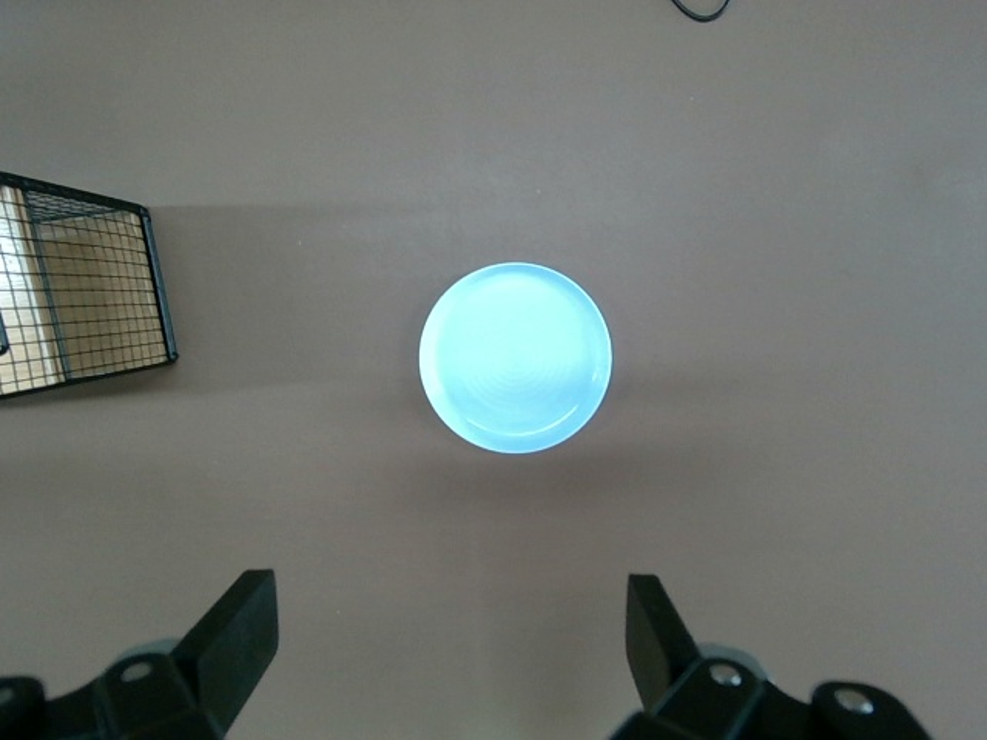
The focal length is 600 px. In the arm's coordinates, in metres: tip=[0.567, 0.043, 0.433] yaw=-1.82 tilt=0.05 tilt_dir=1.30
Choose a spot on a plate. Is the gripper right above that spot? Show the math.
Plate: pixel (515, 355)
Going straight down, the gripper lands at: (503, 382)
Offset right in the picture ≈ 0.013 m
Offset up in the picture ≈ 0.027 m
Picture right, in the arm's axes = (cos(yaw), sin(yaw)) = (cos(-1.82), sin(-1.82)) = (-0.247, -0.969)
Picture up, in the arm's axes = (-sin(yaw), cos(yaw)) = (0.969, -0.247)
Move = offset right × picture right + offset up × picture up = 0.013 × (-0.247, -0.969) + 0.027 × (0.969, -0.247) = (0.023, -0.019) m
Goal = tip + move = (0.567, 0.043) + (0.023, -0.019) = (0.590, 0.024) m
Length of the move = √(0.023² + (-0.019)²) = 0.030 m
Lined up (within 0.02 m)? 0.030 ≥ 0.02, so no
